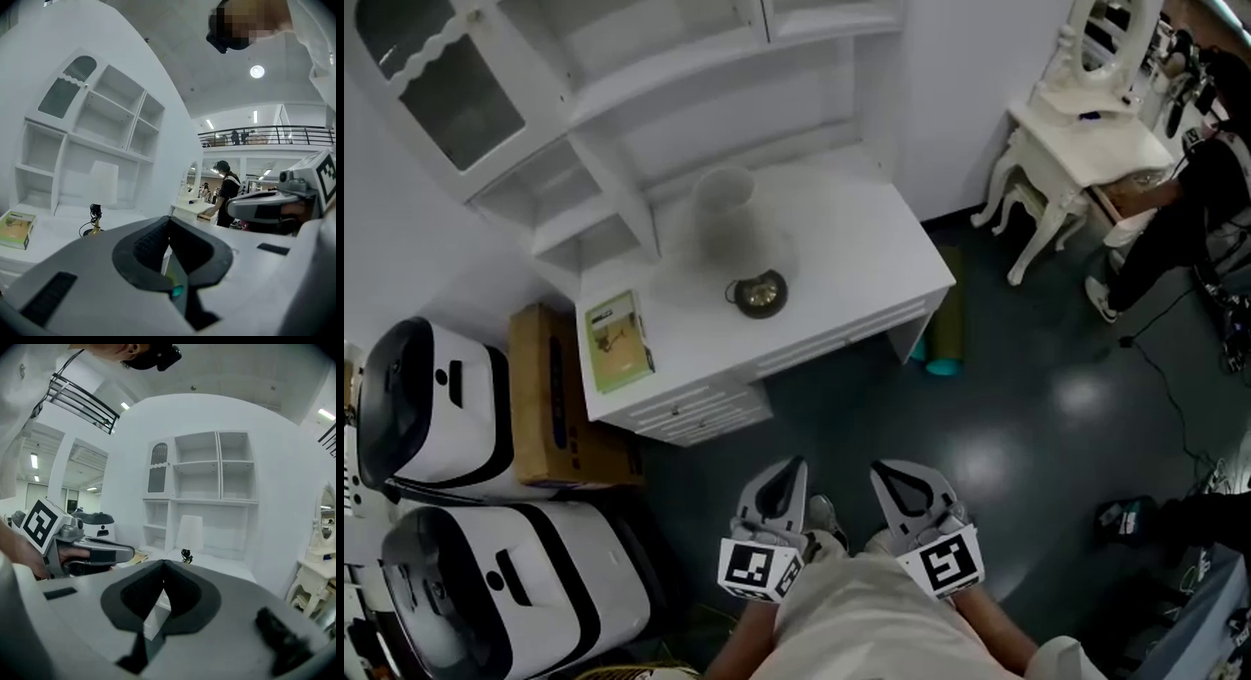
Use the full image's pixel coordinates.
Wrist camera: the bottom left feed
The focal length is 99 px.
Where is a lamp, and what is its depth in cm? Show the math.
Pixel: (188, 537)
Endpoints: (176, 539), (202, 539)
Size in pixels = 202 - 176 = 26 px
Physical size ≈ 13.9 cm
Depth = focal length · physical size / size in pixels = 99 · 13.9 / 26 = 52.9 cm
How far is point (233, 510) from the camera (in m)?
0.83
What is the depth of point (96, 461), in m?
2.57
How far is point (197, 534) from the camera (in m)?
0.49
